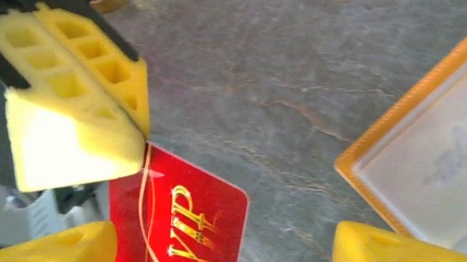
The red credit card near (178, 217) lies to the gripper's left.
